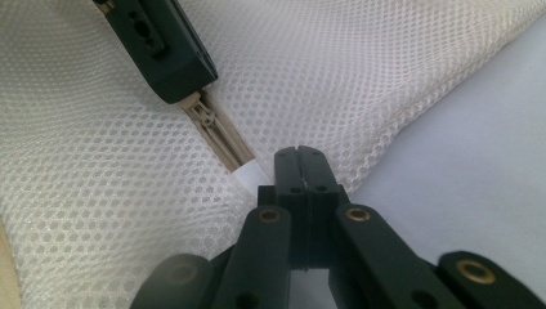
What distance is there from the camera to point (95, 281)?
73 mm

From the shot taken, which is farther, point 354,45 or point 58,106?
point 354,45

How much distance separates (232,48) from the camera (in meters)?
0.14

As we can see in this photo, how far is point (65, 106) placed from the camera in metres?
0.11

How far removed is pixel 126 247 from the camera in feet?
0.27

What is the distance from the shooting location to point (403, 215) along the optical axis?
0.11 metres

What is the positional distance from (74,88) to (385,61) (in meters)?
0.15

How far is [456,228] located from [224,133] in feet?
0.32

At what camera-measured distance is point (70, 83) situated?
123 millimetres

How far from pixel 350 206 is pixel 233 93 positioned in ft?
0.23

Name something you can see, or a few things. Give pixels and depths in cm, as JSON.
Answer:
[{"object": "zipper slider", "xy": [206, 119], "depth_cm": 10.7}, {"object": "beige zipper", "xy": [222, 138], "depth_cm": 10.2}]

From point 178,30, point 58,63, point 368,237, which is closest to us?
point 368,237

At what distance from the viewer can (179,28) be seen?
9.4cm

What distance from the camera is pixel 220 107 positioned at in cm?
11.1

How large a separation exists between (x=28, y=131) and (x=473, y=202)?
0.576 feet

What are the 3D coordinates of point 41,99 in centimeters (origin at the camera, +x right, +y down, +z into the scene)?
(-9.6, -2.3, 11.6)

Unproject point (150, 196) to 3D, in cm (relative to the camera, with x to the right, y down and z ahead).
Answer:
(-4.0, 1.4, 9.0)

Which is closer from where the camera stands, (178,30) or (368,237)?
(368,237)
